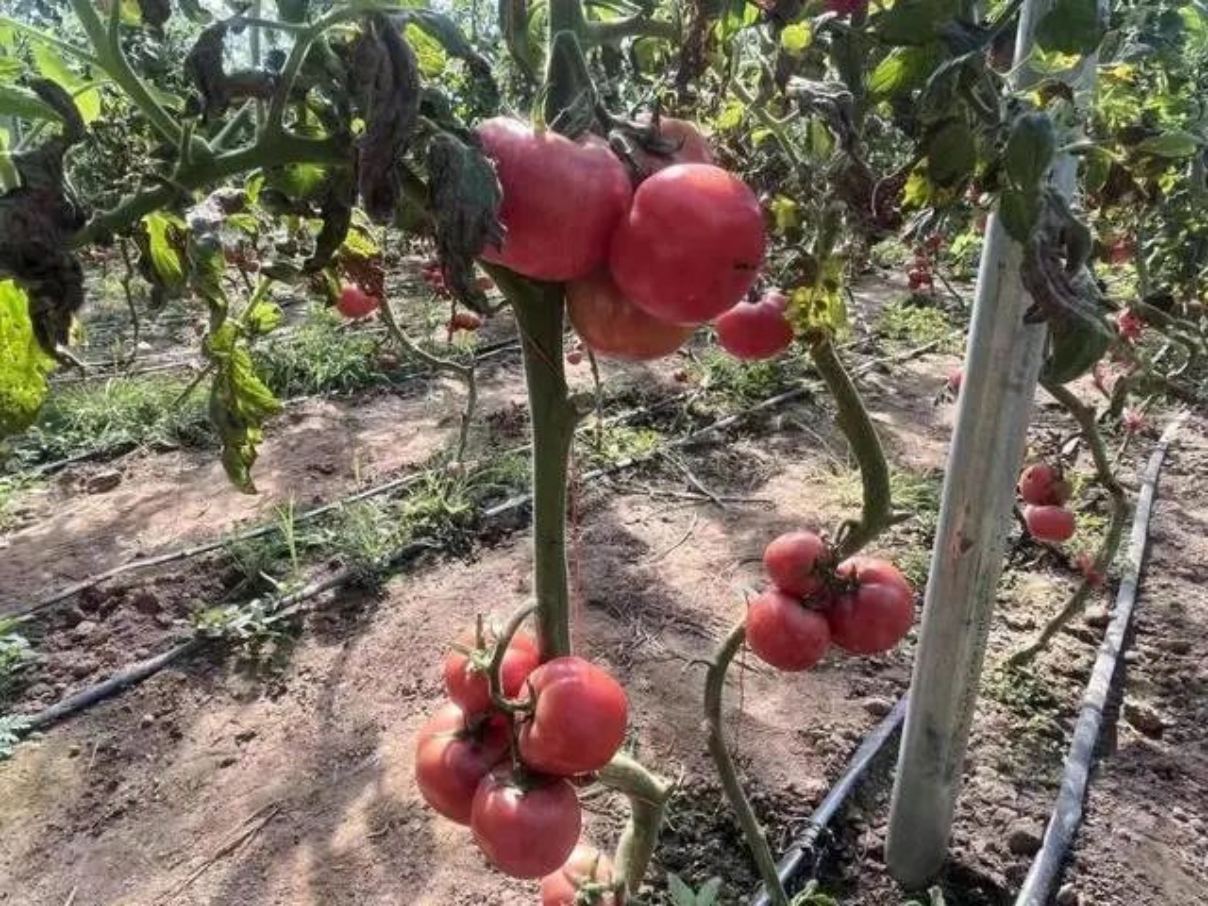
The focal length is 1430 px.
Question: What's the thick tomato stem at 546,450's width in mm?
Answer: 18 millimetres

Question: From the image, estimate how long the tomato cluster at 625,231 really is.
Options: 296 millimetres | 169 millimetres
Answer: 169 millimetres

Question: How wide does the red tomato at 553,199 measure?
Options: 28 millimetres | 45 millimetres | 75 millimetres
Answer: 75 millimetres

